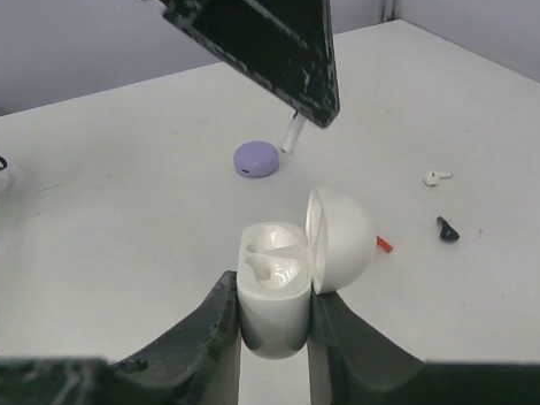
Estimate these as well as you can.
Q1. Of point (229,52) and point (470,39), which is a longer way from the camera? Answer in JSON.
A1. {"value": "point (470,39)"}

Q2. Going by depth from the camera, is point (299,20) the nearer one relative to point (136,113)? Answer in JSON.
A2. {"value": true}

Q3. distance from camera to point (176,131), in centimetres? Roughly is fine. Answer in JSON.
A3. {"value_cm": 57}

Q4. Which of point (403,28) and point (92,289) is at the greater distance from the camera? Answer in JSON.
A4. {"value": "point (403,28)"}

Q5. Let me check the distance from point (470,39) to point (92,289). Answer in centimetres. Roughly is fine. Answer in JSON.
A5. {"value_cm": 69}

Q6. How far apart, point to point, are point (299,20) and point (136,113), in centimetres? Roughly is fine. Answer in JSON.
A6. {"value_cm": 47}

